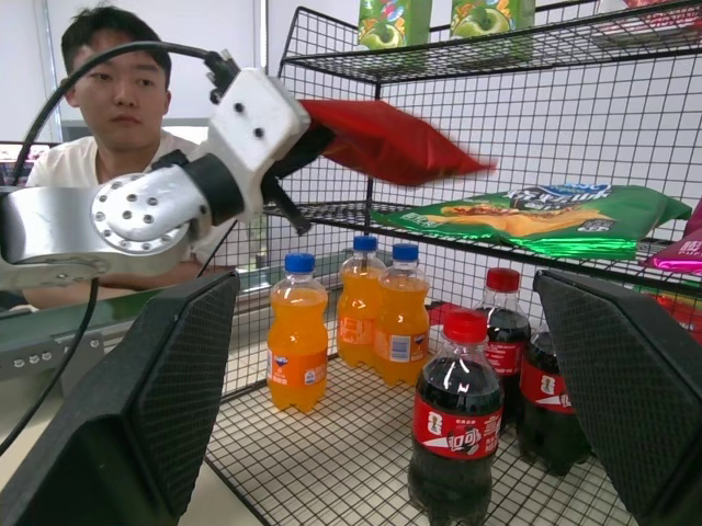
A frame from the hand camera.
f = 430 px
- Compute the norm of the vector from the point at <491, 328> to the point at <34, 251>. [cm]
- 36.2 centimeters
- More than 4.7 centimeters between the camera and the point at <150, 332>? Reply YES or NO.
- YES
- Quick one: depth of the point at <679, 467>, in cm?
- 6.0 centimeters
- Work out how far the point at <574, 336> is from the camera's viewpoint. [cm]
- 8.6 centimeters
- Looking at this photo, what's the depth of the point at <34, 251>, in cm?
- 22.6 centimeters
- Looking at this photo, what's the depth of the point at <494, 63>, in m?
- 0.407 meters
